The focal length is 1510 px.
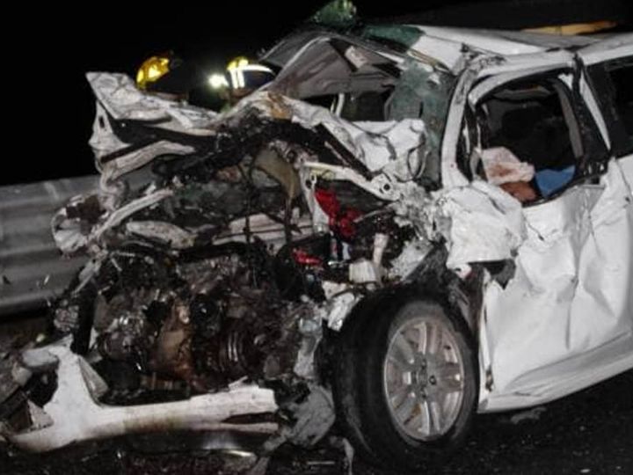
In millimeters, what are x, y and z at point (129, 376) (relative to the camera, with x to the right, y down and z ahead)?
(-763, 566, 6195)

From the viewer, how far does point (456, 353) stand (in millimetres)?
5930

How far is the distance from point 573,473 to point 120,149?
2.40m

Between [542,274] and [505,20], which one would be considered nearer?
[542,274]

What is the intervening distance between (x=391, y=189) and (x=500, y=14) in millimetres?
6000

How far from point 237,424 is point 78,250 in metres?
1.28

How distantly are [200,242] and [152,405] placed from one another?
2.69 ft

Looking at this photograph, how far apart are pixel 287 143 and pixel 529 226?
3.44 ft

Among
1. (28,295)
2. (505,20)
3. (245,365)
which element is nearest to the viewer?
(245,365)

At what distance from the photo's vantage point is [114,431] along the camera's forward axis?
602cm

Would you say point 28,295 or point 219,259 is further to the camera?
point 28,295

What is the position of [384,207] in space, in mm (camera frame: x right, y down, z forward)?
(270, -120, 5988)

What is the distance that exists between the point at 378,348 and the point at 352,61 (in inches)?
82.1

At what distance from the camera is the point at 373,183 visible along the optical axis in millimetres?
5989

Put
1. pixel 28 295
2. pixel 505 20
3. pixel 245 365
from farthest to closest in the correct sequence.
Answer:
pixel 505 20 > pixel 28 295 > pixel 245 365

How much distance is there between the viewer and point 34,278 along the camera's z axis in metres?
7.56

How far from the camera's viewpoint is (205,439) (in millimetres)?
5890

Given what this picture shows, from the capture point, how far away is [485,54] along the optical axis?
21.4 ft

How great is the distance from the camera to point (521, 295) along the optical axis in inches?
243

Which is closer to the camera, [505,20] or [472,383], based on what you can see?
[472,383]

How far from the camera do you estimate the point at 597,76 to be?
677 cm

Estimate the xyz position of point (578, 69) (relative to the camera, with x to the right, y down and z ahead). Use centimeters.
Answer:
(116, -74, 667)

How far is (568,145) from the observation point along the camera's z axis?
7.29 m
